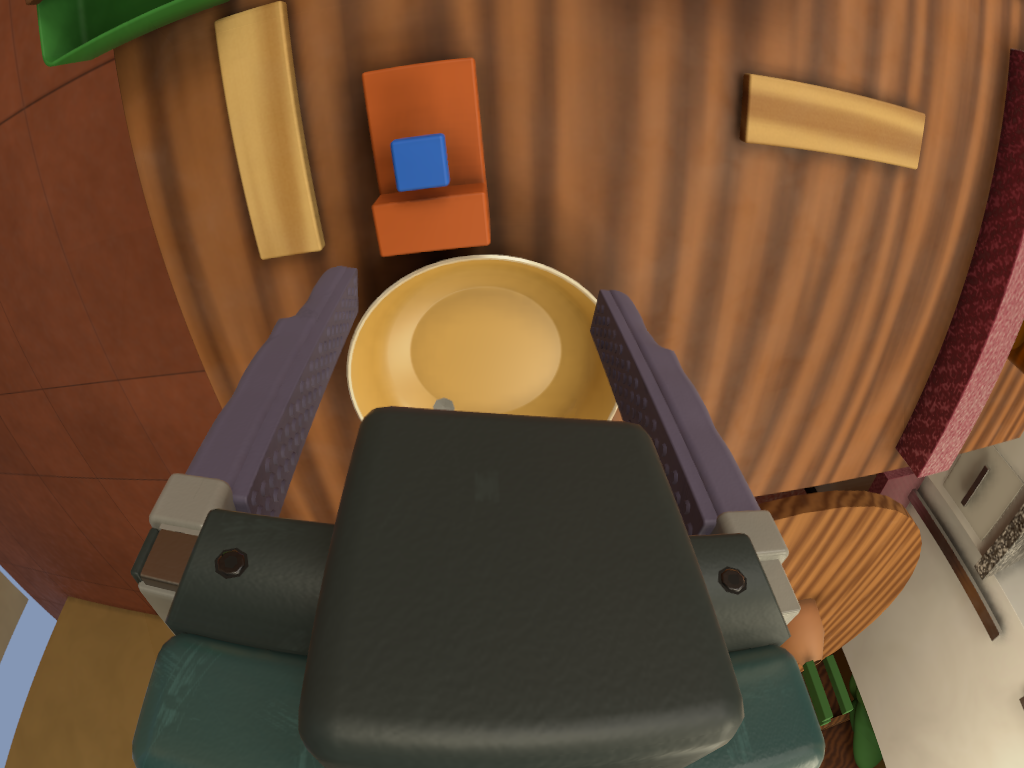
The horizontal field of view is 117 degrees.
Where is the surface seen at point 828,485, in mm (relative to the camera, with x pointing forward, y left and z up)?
(1758, -1313, -421)

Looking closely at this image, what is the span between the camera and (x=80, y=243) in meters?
1.092

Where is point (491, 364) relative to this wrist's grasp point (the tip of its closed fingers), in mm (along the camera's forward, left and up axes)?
(187, 3, -15)

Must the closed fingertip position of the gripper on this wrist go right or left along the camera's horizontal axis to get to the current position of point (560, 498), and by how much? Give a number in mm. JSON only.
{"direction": "right", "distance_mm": 16}

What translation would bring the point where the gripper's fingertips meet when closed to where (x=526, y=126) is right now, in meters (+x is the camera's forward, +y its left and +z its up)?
(0.099, -0.020, 0.121)

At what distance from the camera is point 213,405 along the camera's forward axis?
1.479m

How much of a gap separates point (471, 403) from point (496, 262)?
0.121m

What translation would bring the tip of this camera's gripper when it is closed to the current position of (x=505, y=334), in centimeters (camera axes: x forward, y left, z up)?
(17.3, -0.7, 0.5)

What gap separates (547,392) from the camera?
0.369 meters

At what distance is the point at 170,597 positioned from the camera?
57mm

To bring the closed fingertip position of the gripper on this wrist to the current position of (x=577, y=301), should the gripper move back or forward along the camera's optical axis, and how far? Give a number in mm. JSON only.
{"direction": "forward", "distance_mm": 144}

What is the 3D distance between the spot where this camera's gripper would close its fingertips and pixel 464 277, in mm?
148

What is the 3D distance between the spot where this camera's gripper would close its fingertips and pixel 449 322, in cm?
16.9

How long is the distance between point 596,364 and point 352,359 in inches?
6.40

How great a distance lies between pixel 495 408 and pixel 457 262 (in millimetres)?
138

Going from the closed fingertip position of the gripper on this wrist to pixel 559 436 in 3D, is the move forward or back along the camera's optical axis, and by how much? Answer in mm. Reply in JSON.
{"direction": "back", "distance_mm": 116}

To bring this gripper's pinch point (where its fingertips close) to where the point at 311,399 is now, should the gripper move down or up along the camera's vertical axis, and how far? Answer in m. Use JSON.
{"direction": "down", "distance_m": 0.032}

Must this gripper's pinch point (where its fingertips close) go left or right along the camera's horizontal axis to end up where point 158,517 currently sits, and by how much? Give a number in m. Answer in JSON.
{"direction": "left", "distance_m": 0.045}

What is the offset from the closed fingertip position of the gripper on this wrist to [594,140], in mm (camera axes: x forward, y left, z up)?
(105, -61, 116)

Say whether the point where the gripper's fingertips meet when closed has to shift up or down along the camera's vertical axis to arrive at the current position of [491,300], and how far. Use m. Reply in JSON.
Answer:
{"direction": "up", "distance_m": 0.026}
